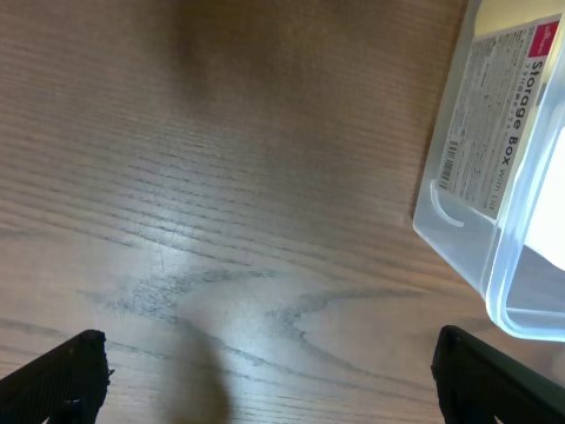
(1) How far is it, along the gripper's heading, from the fingertips to the container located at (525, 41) in inches?
Solution: 3.9 in
(2) Find the gripper-frame vertical offset from the pointing axis to the container. (in inches)
Solution: up by 2.6 in
(3) am i left of the container
(Y/N)
Solution: Y
